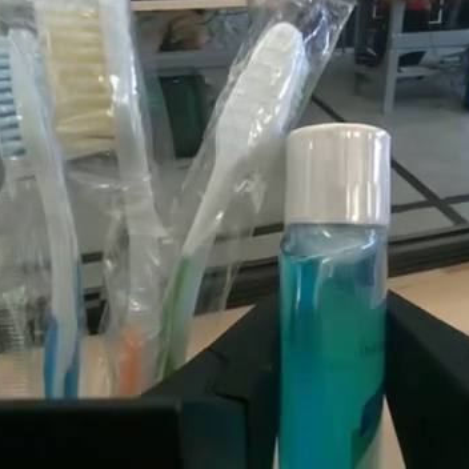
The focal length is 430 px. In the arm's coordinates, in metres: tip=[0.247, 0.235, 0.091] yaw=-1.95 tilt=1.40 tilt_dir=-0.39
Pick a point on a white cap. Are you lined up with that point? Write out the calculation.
White cap: at (337, 177)
Going straight down, the gripper lands at: (333, 308)
Error right in the picture ~ -0.002 m
Error up in the picture ~ -0.011 m (measured in the arm's xy plane; from this camera angle, the point appears above the landing spot)
Picture right, in the arm's axes = (cos(yaw), sin(yaw)) = (cos(-1.95), sin(-1.95)) = (-0.370, -0.929)
Picture up, in the arm's axes = (-sin(yaw), cos(yaw)) = (0.929, -0.370)
Move = error right * picture right + error up * picture up = -0.002 * (-0.370, -0.929) + (-0.011) * (0.929, -0.370) = (-0.009, 0.006) m
New position = tip + move = (0.247, 0.235) + (-0.009, 0.006) = (0.238, 0.241) m
Length of the move = sqrt((-0.009)**2 + 0.006**2) = 0.011 m
Lined up (within 0.02 m)? 0.011 < 0.02, so yes
